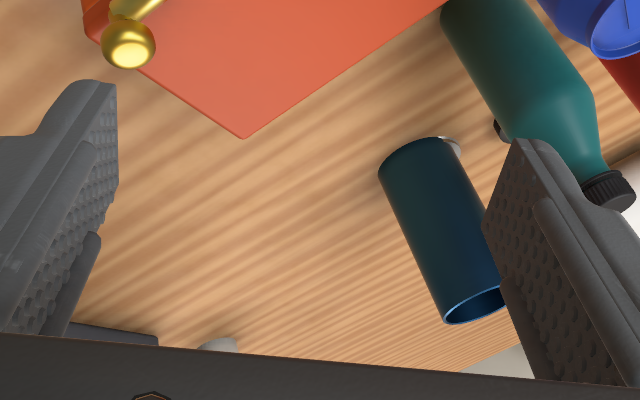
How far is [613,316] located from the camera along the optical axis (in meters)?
0.10

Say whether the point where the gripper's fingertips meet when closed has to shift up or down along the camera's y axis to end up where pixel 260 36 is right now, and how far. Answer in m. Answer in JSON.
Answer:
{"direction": "up", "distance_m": 0.051}

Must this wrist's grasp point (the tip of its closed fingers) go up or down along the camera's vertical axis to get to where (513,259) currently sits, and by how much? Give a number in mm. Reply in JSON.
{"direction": "down", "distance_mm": 24}

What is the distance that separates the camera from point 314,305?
2.129ft

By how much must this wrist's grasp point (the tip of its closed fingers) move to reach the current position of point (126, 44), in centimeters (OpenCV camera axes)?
(-5.5, -3.6, 2.7)

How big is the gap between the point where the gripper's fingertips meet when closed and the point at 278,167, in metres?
0.26

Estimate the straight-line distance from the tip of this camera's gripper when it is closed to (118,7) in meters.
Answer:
0.09

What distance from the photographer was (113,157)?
0.15 meters

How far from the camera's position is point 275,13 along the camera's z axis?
22.2cm

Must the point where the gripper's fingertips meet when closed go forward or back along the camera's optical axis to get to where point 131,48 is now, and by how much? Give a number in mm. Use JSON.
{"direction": "forward", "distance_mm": 29}

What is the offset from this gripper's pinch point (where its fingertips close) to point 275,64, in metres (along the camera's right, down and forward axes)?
(-0.016, -0.044, 0.090)

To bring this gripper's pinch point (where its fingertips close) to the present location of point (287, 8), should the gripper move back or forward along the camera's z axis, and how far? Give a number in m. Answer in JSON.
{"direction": "forward", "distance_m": 0.069}

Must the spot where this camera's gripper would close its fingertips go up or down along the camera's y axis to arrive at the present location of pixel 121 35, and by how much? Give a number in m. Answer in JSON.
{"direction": "up", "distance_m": 0.038}

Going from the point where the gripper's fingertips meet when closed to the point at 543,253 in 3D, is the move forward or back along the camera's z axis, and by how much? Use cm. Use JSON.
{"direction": "back", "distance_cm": 2.6}

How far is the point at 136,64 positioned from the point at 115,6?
1.9 centimetres

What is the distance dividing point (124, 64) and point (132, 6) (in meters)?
0.02

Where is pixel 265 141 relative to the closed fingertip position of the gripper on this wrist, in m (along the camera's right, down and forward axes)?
(-0.033, -0.027, 0.231)

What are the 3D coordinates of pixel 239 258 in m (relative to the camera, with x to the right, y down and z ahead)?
(-0.066, 0.048, 0.505)

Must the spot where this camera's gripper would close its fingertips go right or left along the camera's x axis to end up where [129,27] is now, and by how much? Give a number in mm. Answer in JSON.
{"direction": "left", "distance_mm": 54}
